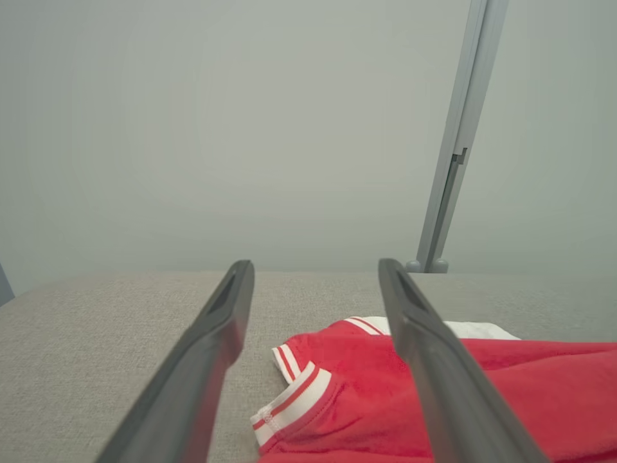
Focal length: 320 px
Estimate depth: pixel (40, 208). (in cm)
Pixel (40, 208) sits about 66 cm away.
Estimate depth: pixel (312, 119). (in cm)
Pixel (312, 119) sits about 61 cm away.
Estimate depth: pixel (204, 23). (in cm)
Pixel (204, 23) sits about 54 cm away.
